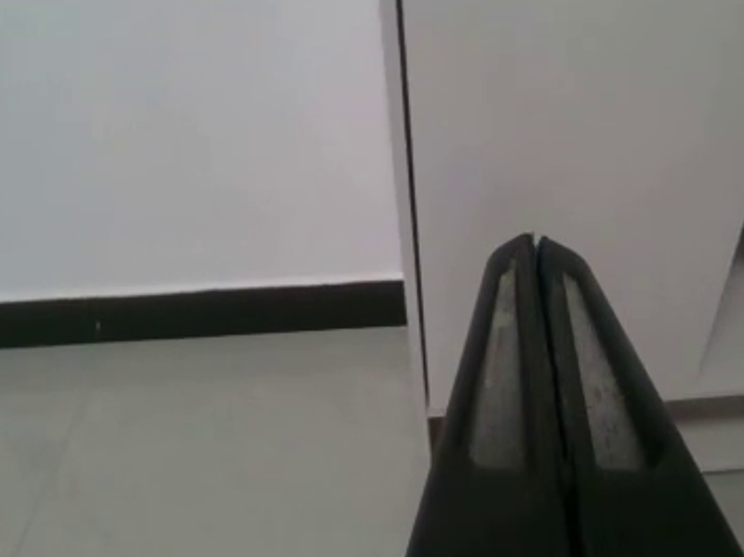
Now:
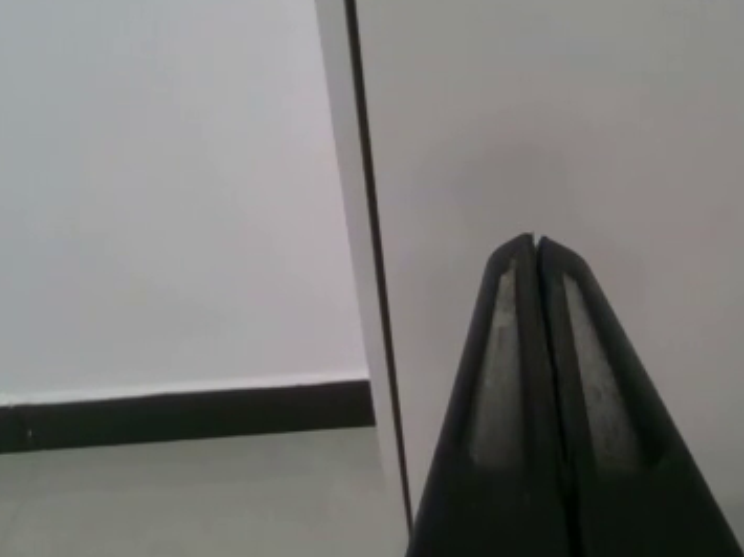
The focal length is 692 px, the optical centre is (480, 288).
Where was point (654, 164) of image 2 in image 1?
[600, 16]
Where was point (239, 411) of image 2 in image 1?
[277, 307]
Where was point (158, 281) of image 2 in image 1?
[215, 185]
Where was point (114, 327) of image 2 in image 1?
[175, 227]
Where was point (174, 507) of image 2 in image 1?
[223, 384]
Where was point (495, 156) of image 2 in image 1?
[494, 5]
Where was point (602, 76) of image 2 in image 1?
out of view
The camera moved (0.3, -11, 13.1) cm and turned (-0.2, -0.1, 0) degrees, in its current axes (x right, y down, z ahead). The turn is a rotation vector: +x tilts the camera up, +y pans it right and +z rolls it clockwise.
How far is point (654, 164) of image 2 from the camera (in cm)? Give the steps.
Match in image 1: (600, 16)
Lens distortion: small
With the camera's turn undone = (600, 16) rotated by (0.2, 0.1, 0) degrees = (601, 13)
Shift in y = 13 - 164 = -151 px
Pixels from centre = 13 - 288 = -275 px
Depth = (focal length * move down - pixels from centre * move ahead) / shift = (692 * (-11) - (-275) * 13.1) / (-151) = (-7612 - (-3602.5)) / (-151) = -4009.5 / (-151) = 26.6 cm
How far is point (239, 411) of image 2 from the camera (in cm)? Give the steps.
Match in image 1: (277, 307)
Lens distortion: small
With the camera's turn undone = (277, 307) rotated by (0.2, 0.1, 0) degrees = (278, 305)
Shift in y = 305 - 411 = -106 px
Pixels from centre = 305 - 288 = 17 px
Depth = (focal length * move down - pixels from centre * move ahead) / shift = (692 * (-11) - 17 * 13.1) / (-106) = (-7612 - 222.7) / (-106) = -7834.7 / (-106) = 73.9 cm
